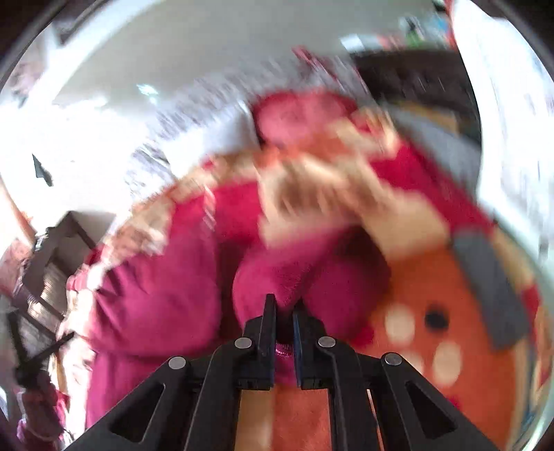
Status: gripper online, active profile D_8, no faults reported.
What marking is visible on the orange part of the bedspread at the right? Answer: Pale and dark round dots
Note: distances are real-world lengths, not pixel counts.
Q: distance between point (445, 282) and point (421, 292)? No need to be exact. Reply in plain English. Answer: Best guess: 35 mm.
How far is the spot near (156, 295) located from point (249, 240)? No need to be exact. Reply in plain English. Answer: approx 174 mm
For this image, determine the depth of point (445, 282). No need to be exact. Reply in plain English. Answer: 194 mm.
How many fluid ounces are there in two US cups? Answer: 16 fluid ounces
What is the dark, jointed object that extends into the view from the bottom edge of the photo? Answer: It is a black gripper.
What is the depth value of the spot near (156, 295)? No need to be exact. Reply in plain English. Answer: I'd say 292 mm.
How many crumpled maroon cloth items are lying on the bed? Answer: There appear to be two crumpled maroon cloth items on the bed.
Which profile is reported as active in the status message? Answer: The active profile is D_8.
